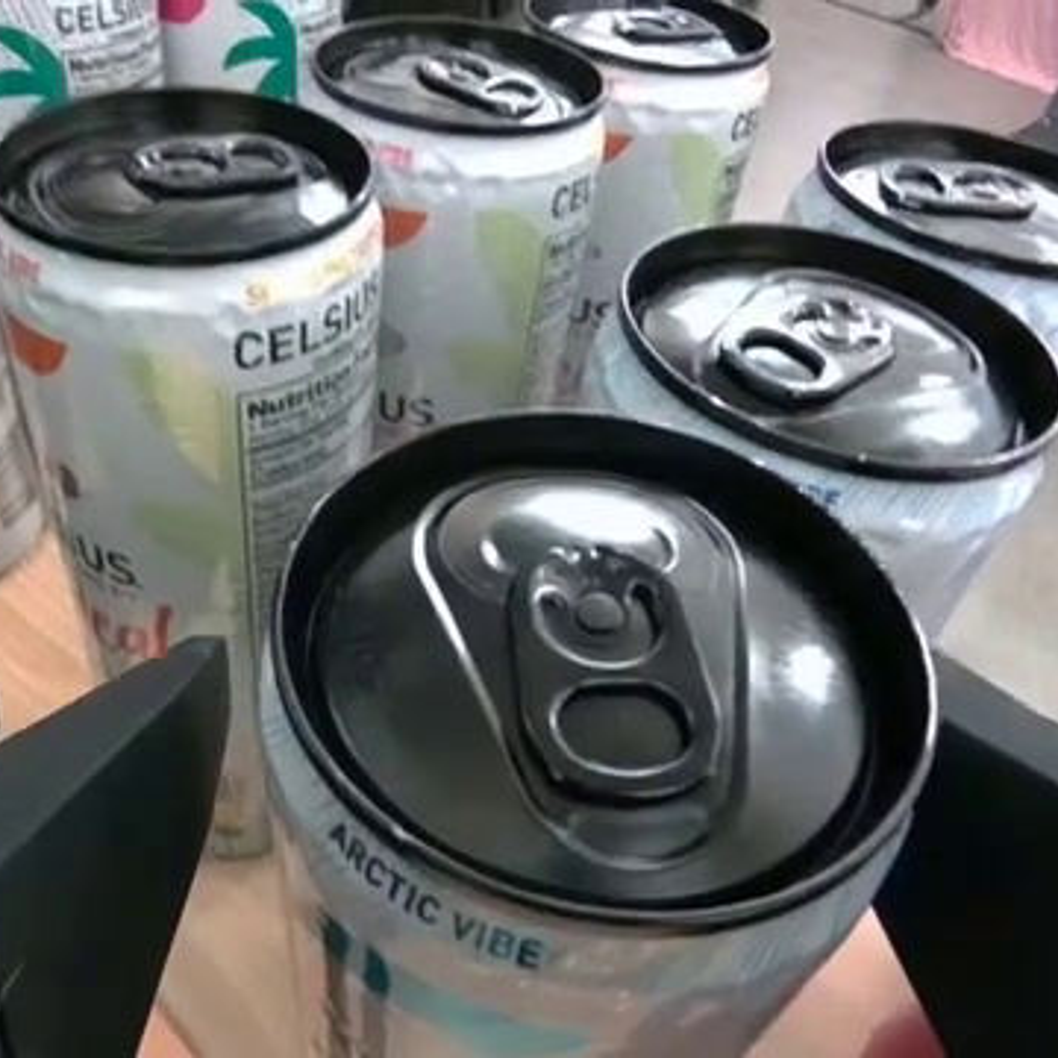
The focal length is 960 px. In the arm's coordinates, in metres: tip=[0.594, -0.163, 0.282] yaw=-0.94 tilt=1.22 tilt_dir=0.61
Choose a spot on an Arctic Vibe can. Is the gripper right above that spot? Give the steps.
Arctic Vibe can: at (583, 736)
Going straight down, the gripper lands at: (536, 684)
Gap right in the image ≈ 0.000 m
Gap up in the image ≈ -0.024 m
Image right, in the arm's axes = (cos(yaw), sin(yaw)) = (cos(-0.94), sin(-0.94)) = (0.590, -0.808)
Image up, in the arm's axes = (-sin(yaw), cos(yaw)) = (0.808, 0.590)
Move = gap right × image right + gap up × image up = 0.000 × (0.590, -0.808) + (-0.024) × (0.808, 0.590) = (-0.019, -0.014) m
Target = tip + move = (0.594, -0.163) + (-0.019, -0.014) = (0.575, -0.177) m
Distance to move = √((-0.019)² + (-0.014)²) = 0.024 m
Lined up (within 0.02 m)? 0.024 ≥ 0.02, so no
